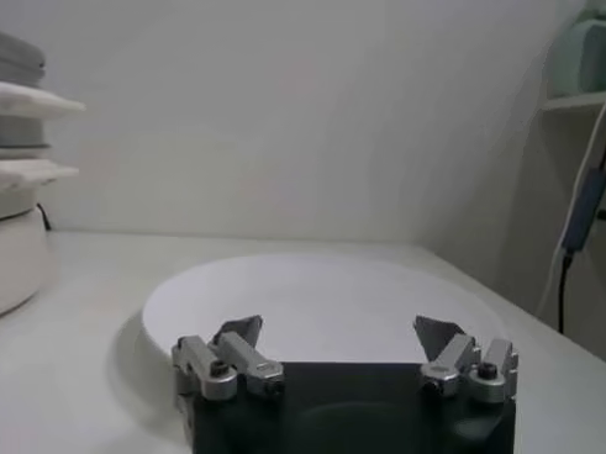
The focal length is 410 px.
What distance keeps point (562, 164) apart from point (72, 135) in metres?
0.88

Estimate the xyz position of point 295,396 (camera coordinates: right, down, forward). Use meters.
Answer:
(-0.003, 0.059, 0.141)

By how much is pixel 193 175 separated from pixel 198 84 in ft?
0.48

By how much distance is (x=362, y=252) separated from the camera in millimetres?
682

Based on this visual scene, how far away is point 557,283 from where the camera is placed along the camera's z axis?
0.64 metres

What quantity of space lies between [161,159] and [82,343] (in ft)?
1.31

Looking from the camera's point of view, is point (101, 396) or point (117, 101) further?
point (117, 101)

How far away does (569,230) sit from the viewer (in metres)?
0.58

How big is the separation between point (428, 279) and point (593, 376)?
7.00 inches

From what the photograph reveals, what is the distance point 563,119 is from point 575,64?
0.337ft

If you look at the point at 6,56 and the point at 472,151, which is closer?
the point at 6,56

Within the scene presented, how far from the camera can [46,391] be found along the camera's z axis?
0.27m

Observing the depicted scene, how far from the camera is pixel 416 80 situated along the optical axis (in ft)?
2.28

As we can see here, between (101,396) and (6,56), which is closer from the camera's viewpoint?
(101,396)

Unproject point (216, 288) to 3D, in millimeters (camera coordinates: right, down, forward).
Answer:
(-89, 63, 422)

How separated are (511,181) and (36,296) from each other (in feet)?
2.53

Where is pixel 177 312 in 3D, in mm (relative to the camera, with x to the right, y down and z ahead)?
(-107, 73, 349)

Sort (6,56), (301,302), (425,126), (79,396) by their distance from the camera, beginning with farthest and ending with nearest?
(425,126) > (301,302) > (6,56) > (79,396)

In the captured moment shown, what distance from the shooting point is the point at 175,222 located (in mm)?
698

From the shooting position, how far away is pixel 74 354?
12.45 inches

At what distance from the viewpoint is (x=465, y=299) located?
15.75 inches

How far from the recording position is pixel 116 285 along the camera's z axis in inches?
18.26

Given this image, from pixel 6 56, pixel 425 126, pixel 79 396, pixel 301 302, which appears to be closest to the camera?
pixel 79 396
